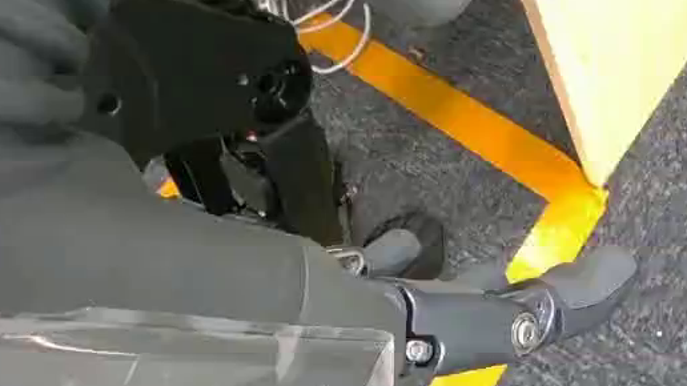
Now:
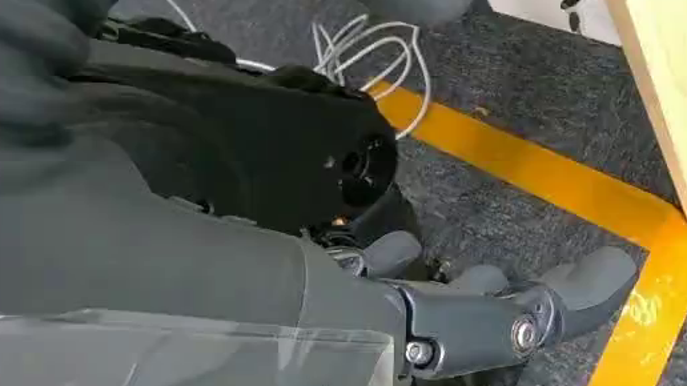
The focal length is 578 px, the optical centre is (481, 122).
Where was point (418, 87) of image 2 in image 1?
[359, 22]
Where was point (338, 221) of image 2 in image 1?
[252, 137]
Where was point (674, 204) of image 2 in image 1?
[576, 161]
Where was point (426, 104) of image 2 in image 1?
[364, 40]
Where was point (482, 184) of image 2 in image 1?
[407, 123]
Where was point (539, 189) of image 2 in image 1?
[459, 134]
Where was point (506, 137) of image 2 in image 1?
[435, 82]
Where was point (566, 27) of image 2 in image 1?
out of view
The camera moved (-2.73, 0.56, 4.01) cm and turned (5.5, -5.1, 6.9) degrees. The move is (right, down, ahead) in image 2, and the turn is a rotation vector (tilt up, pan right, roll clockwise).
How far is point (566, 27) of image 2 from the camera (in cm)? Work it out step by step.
Same point in image 1: out of view, so can't triangulate
Depth ≈ 84.3 cm
